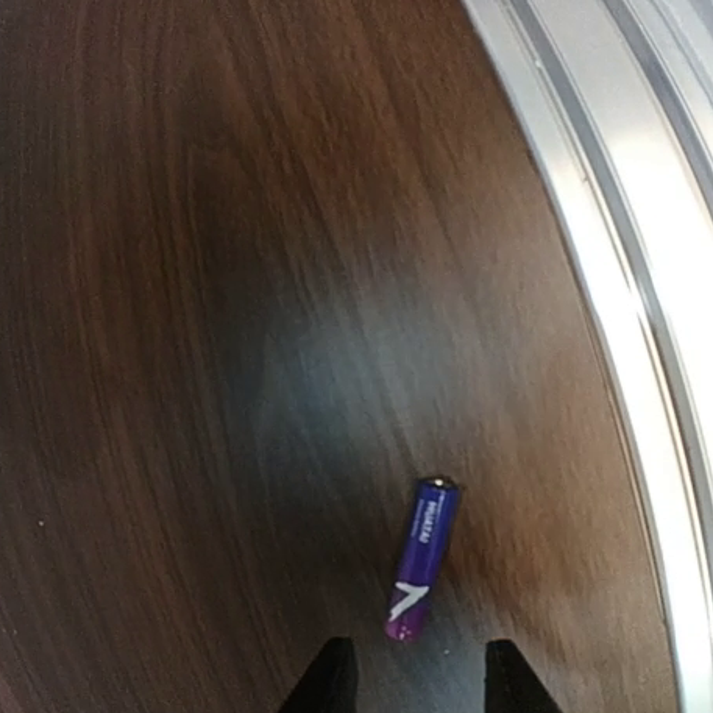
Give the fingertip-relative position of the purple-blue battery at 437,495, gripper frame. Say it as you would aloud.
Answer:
Zero centimetres right, then one centimetre up, then four centimetres forward.
